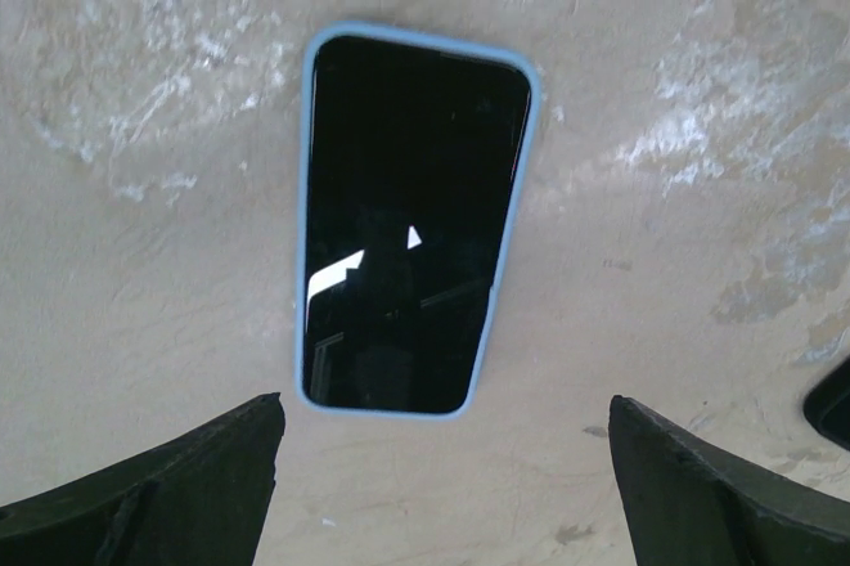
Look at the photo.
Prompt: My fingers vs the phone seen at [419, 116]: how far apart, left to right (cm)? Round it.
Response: left: 1

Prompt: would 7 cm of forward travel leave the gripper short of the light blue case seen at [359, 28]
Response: Yep

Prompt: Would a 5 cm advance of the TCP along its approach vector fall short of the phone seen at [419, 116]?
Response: Yep

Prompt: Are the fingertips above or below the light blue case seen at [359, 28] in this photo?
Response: Below

